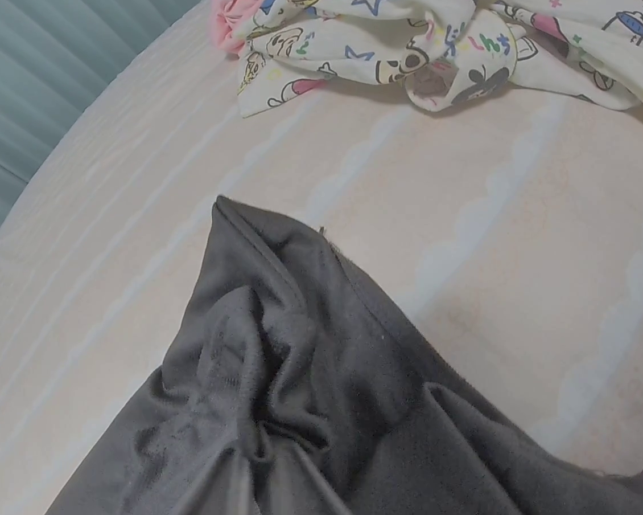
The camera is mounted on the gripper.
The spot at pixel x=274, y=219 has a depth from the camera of 0.152 m.
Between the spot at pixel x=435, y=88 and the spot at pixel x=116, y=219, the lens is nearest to the spot at pixel x=435, y=88.
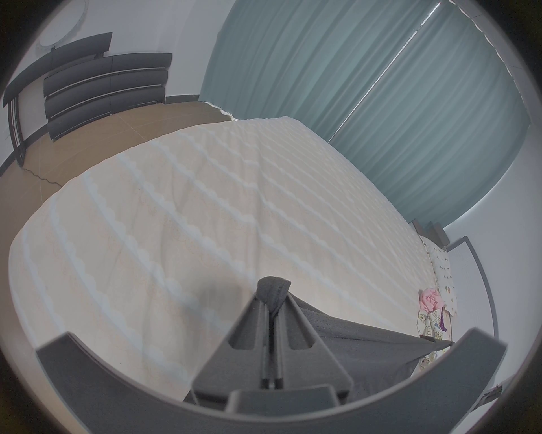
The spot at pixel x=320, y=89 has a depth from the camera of 1.007 m.
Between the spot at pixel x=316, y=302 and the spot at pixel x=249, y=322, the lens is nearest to the spot at pixel x=249, y=322.
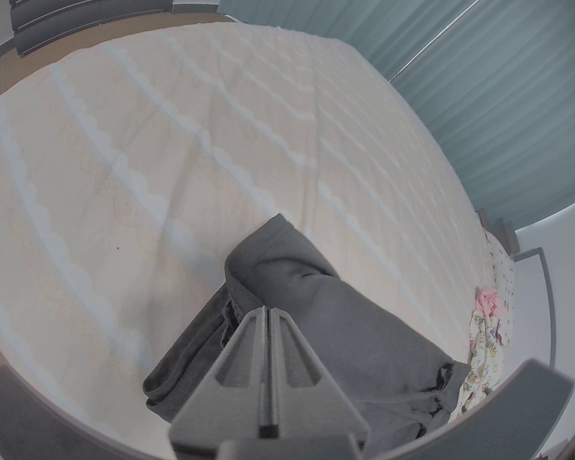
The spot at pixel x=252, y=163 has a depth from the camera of 0.183 m.
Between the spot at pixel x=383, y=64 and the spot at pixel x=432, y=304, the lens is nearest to the spot at pixel x=432, y=304.
